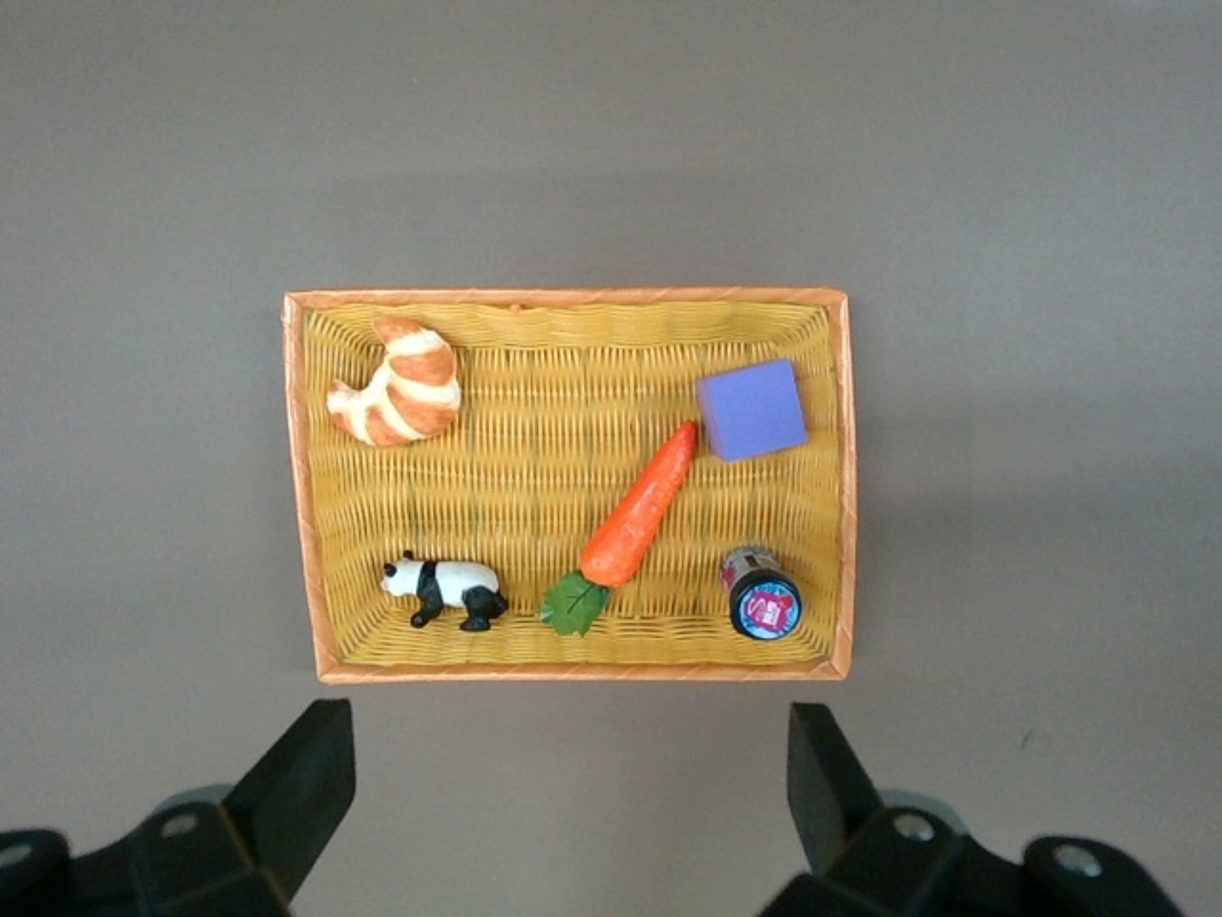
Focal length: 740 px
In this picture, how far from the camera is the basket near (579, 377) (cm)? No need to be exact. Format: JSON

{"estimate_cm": 58}

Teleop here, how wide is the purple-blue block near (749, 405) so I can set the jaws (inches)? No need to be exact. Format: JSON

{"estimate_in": 3}

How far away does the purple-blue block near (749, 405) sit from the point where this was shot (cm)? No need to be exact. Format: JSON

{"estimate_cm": 52}

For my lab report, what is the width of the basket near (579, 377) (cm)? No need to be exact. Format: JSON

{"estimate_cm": 28}

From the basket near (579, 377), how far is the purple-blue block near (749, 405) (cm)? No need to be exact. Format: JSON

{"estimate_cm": 14}

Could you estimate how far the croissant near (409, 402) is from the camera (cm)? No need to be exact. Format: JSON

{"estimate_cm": 53}

